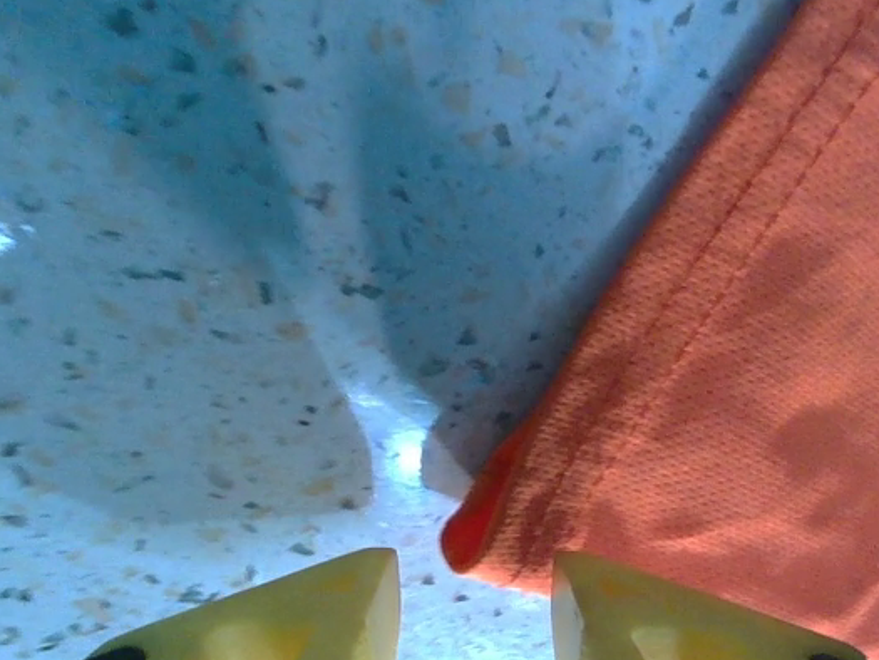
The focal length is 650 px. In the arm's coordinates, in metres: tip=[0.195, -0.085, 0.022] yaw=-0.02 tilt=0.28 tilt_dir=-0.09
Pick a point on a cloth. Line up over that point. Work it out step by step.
Cloth: at (764, 429)
Going straight down, the gripper lands at: (463, 554)
Error right in the image ≈ 0.053 m
Error up in the image ≈ 0.010 m
Image right, in the arm's axes = (cos(yaw), sin(yaw)) = (cos(-0.02), sin(-0.02)) = (1.000, -0.020)
Image up, in the arm's axes = (-sin(yaw), cos(yaw)) = (0.020, 1.000)
Move = error right * image right + error up * image up = 0.053 * (1.000, -0.020) + 0.010 * (0.020, 1.000) = (0.053, 0.009) m
New position = tip + move = (0.195, -0.085) + (0.053, 0.009) = (0.248, -0.076) m
Length of the move = sqrt(0.053^2 + 0.009^2) = 0.054 m
Lined up before moving (within 0.02 m)? 0.054 >= 0.02, so no
